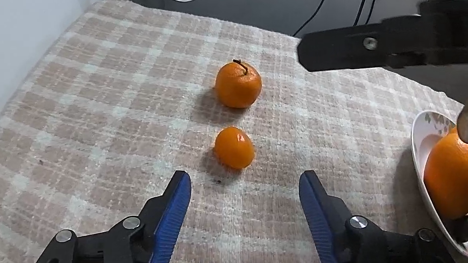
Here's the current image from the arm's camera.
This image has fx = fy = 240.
Seen from the camera, of the floral white plate and the smaller tangerine located at 233,149 the further one is the floral white plate.
The smaller tangerine located at 233,149 is approximately 1 inch in width.
